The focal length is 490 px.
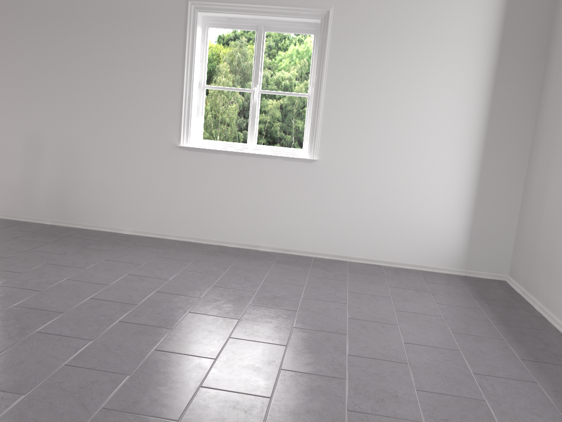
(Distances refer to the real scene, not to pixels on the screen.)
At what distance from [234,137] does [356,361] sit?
264cm

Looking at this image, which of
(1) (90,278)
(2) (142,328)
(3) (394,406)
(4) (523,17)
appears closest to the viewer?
(3) (394,406)

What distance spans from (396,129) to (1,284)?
309cm

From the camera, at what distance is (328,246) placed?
14.0 feet

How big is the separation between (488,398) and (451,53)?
2.76 metres

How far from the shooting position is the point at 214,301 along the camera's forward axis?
118 inches

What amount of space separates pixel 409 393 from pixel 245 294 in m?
1.34

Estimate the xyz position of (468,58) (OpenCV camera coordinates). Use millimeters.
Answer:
(1502, -1217, 3890)

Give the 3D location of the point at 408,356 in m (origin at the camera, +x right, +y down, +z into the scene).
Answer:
(0.65, 0.74, 2.48)

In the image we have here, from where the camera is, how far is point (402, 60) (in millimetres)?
3960

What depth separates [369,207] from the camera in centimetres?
418

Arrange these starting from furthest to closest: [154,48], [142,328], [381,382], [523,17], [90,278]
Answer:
[154,48] → [523,17] → [90,278] → [142,328] → [381,382]

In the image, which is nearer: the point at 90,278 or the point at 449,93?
the point at 90,278

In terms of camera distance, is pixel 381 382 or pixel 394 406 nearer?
pixel 394 406

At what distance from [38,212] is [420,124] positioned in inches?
141

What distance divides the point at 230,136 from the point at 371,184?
4.43 ft

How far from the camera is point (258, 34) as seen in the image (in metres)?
4.26

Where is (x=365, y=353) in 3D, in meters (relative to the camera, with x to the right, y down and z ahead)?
(0.43, 0.72, 2.48)

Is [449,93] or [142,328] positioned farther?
[449,93]

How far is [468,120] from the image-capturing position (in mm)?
3958

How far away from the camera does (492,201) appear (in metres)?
4.03

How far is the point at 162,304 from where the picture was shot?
2877mm

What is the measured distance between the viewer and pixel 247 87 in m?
4.38
